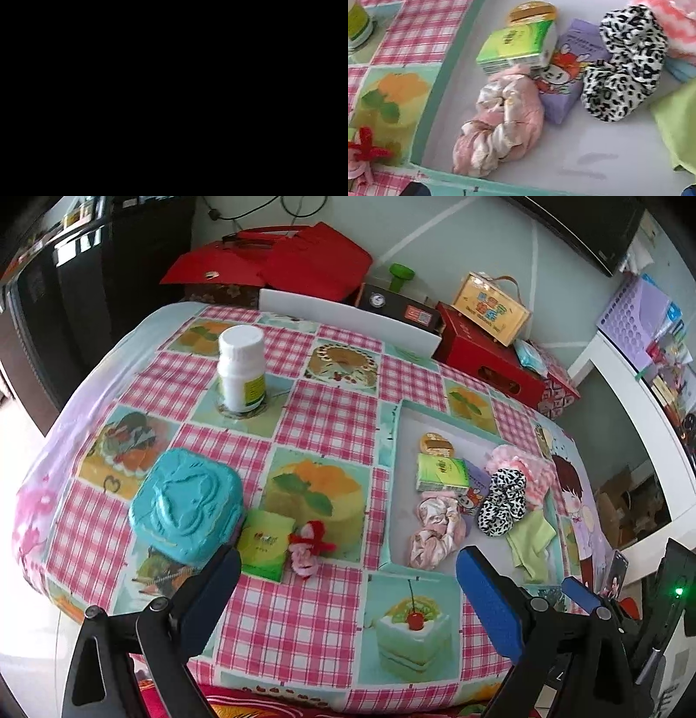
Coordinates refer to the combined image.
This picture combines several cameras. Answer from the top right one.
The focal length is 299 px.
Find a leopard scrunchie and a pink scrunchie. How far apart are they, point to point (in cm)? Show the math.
Leopard scrunchie: pixel (621, 66), depth ≈ 23.5 cm
Pink scrunchie: pixel (500, 125), depth ≈ 22.0 cm
Offset in the image plane ≈ 10.5 cm
Depth offset = 23.5 - 22.0 = 1.5 cm
Distance = sqrt(offset in the image plane^2 + depth offset^2) = sqrt(10.5^2 + 1.5^2) = 10.6 cm
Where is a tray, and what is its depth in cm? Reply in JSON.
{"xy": [470, 27], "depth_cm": 29.9}
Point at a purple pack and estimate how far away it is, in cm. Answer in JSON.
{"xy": [572, 66], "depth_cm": 25.1}
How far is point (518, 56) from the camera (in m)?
0.24
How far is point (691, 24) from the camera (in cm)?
22.2
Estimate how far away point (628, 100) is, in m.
0.21
